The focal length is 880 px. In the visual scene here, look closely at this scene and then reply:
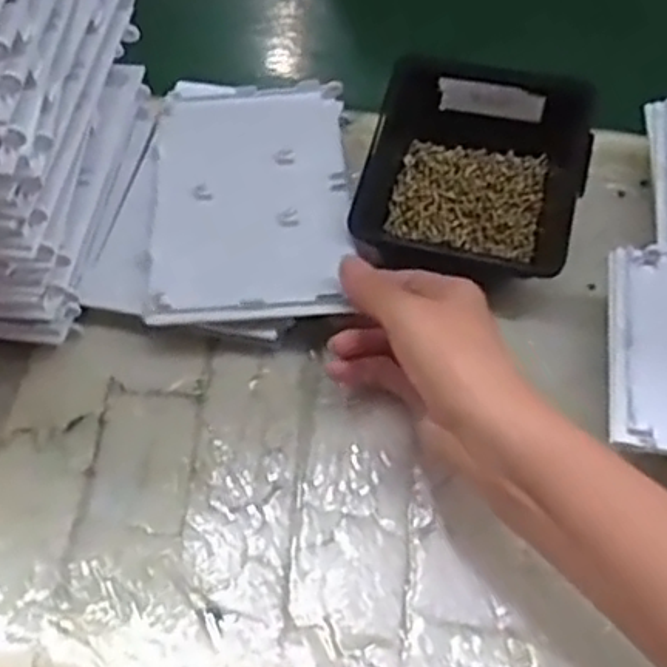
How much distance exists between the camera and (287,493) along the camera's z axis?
0.463m

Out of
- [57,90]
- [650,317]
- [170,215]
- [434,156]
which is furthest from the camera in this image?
[434,156]

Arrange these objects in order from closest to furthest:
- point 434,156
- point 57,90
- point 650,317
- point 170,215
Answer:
point 57,90 → point 650,317 → point 170,215 → point 434,156

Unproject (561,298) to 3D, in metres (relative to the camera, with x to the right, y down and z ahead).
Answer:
(0.133, -0.021, 0.539)

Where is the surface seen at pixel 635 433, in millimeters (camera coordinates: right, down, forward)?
(141, 47, 439)

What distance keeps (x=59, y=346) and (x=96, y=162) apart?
11.5 cm

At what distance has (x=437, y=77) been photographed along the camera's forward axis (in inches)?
22.18

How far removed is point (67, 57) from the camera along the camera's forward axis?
422 mm

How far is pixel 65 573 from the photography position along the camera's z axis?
0.430m

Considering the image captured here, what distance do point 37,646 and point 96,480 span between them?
8.8 cm

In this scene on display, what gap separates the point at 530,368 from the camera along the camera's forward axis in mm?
511

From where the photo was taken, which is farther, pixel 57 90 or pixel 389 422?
pixel 389 422

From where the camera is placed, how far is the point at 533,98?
0.558 m

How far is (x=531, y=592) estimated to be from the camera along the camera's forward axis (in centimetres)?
43.3

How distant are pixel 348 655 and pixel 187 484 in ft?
0.384

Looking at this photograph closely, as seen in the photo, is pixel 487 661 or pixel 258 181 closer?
pixel 487 661

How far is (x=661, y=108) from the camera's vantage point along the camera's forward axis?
0.561 m

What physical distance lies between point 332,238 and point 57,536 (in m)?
0.225

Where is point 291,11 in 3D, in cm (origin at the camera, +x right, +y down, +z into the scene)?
(-5.0, -37.5, 101.1)

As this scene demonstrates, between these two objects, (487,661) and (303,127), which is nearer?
(487,661)

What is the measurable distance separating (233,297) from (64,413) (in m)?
0.116

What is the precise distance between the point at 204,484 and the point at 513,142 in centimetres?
29.8

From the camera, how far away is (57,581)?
16.82 inches
